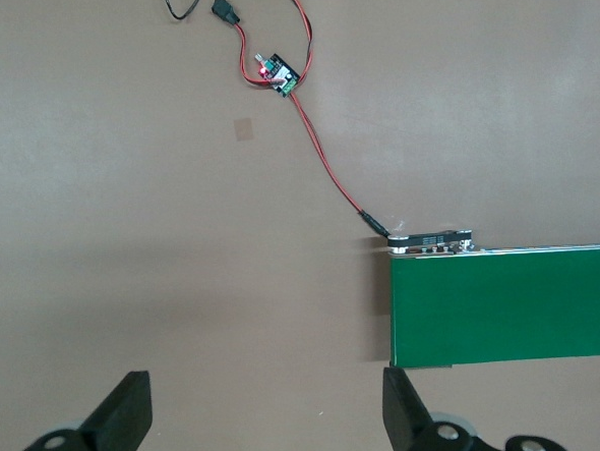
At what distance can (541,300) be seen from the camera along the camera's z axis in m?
0.521

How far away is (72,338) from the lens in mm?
567

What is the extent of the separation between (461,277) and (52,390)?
0.609m

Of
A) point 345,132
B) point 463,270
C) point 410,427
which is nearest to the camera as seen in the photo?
point 410,427

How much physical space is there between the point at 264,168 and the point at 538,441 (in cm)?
48.7

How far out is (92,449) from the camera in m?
0.108

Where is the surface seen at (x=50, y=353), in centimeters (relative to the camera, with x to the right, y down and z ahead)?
(-36.8, 18.9, 56.8)

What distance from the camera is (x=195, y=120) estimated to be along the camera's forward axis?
0.541 metres

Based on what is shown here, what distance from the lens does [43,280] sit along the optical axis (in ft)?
1.823

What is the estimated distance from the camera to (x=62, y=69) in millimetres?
525

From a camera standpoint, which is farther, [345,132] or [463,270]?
[345,132]

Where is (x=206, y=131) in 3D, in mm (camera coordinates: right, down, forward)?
(-129, -129, 544)

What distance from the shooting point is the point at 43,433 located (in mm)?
582

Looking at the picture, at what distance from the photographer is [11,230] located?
1.790 feet

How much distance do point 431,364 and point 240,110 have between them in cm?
43.0

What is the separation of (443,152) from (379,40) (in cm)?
17.8

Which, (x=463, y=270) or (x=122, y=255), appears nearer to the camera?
(x=463, y=270)

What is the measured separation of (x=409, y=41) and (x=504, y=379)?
20.65 inches

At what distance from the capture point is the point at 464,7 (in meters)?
0.540

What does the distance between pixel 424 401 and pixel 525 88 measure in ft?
1.592

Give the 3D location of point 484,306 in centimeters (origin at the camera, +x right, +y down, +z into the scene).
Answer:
(24.3, 10.7, 51.8)

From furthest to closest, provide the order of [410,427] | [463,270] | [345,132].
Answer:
[345,132] > [463,270] > [410,427]
